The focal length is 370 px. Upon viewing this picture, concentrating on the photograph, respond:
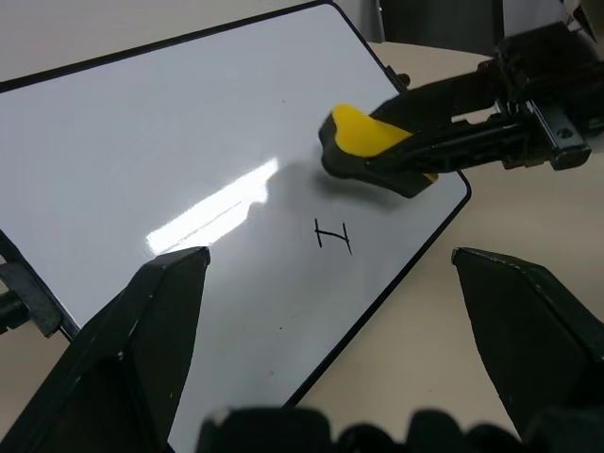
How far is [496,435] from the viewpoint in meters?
0.052

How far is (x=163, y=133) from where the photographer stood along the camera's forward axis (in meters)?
0.200

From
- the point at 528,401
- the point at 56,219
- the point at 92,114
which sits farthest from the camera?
the point at 92,114

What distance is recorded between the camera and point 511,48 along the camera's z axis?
0.173m

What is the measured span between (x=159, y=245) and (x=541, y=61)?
19.3 cm

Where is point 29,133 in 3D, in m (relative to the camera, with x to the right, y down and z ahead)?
(-0.123, -0.044, 0.170)

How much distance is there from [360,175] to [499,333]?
12.5cm

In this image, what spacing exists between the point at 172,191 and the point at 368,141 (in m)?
0.105

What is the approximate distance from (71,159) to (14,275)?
0.058 m

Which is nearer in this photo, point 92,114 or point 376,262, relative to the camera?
point 92,114

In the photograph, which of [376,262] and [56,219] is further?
[376,262]

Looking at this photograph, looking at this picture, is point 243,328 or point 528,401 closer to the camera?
point 528,401

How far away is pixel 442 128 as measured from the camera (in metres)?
0.183

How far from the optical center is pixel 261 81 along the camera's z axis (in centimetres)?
24.5

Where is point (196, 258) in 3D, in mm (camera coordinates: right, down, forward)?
(-26, 8, 97)

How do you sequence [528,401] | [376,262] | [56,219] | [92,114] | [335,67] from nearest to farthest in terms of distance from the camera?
1. [528,401]
2. [56,219]
3. [92,114]
4. [376,262]
5. [335,67]

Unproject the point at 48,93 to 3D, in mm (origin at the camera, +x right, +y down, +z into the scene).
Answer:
(-121, -66, 180)

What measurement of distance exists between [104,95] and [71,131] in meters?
0.027

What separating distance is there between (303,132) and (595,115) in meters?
0.153

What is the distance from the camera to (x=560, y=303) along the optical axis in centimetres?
6.8

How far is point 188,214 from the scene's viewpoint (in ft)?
0.627

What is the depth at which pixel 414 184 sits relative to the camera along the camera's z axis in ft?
0.657

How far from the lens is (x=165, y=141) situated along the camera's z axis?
0.199 meters
